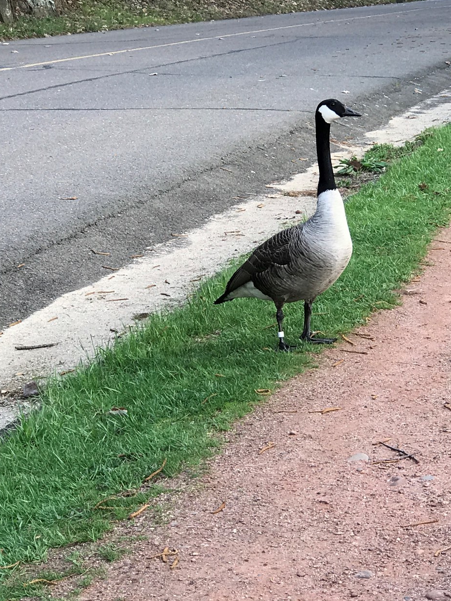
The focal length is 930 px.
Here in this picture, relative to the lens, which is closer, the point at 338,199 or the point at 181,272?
the point at 338,199

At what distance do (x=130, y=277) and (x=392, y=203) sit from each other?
2.29m

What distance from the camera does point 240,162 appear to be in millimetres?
9251

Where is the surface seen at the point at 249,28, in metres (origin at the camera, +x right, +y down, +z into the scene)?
(0.59, -6.92, 23.33)

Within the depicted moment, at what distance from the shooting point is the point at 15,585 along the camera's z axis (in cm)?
325

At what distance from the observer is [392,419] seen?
413 centimetres

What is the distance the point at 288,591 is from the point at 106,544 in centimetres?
75

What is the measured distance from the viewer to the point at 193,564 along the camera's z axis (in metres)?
3.25

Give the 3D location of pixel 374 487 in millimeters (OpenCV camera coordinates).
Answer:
(570, 713, 3584)

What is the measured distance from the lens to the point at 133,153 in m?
9.36

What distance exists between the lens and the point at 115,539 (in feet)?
11.4

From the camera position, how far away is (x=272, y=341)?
5175 mm

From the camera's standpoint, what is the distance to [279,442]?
4.03 meters

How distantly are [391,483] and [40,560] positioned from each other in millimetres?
1320

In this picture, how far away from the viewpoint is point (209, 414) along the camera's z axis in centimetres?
437

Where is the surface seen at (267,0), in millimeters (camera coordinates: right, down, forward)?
(1511, -10897, 33216)

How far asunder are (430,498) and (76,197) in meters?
5.16

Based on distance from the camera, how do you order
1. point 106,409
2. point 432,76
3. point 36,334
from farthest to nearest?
point 432,76 > point 36,334 > point 106,409

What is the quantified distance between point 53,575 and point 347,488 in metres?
1.12

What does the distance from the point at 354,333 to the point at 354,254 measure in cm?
124

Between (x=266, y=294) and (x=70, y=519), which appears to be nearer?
(x=70, y=519)

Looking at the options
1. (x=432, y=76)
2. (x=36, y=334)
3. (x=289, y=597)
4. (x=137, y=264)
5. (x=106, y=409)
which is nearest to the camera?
(x=289, y=597)
